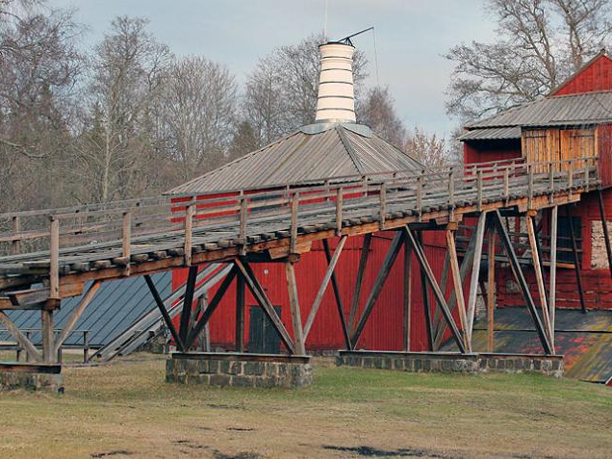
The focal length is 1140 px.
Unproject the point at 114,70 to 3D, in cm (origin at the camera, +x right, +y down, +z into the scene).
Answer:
(-878, -730, 5309)

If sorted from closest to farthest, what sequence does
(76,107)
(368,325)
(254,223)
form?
(254,223) < (368,325) < (76,107)

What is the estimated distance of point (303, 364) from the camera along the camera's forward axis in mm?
21363

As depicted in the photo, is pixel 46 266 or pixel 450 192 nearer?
pixel 46 266

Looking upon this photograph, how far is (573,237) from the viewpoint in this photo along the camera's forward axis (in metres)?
35.3

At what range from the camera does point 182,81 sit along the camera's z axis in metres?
64.8

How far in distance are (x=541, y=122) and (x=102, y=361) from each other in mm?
15938

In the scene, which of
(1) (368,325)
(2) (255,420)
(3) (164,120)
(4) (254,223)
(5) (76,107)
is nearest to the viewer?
(2) (255,420)

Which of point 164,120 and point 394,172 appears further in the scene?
point 164,120

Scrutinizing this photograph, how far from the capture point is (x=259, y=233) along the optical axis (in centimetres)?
2219

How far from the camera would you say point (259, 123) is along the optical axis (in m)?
68.2

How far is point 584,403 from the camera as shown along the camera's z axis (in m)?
22.2

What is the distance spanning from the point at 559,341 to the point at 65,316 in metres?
16.8

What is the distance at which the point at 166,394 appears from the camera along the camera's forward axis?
20403 mm

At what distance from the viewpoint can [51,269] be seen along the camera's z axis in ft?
59.0

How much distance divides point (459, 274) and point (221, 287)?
23.5ft

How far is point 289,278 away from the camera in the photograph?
2255 centimetres

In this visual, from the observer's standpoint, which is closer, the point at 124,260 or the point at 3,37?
the point at 124,260

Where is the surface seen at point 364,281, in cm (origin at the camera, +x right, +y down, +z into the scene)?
(168, 150, 3298)

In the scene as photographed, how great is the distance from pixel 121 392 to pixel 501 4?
3341cm

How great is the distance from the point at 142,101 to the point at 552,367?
3150 centimetres

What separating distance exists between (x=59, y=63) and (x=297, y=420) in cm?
1702

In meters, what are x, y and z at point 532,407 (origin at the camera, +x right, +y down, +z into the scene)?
(4.17, 3.28, 20.86)
